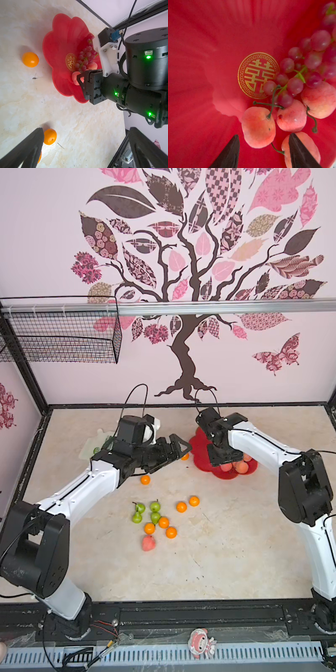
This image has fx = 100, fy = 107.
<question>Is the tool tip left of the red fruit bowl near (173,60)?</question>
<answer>No</answer>
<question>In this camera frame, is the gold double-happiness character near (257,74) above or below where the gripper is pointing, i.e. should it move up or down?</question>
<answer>up</answer>
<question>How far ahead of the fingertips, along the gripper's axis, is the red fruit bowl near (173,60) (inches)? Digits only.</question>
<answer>1.2</answer>
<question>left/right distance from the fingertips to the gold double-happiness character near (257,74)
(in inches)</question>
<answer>left 0.3</answer>
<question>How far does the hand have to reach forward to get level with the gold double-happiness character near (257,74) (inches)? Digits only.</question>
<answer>2.5</answer>
